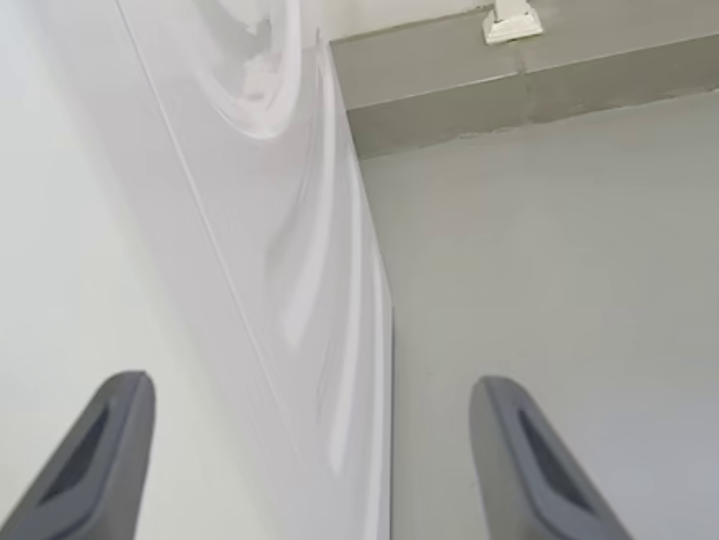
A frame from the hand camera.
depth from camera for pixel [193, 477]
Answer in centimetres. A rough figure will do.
About 29 cm.

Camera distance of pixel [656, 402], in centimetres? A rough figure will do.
About 57 cm from the camera.

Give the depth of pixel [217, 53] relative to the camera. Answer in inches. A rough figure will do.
I'd estimate 12 in.

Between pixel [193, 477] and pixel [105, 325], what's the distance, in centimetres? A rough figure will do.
Looks like 8 cm.

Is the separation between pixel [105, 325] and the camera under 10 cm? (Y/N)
N.

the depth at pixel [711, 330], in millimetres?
Close to 608 mm.

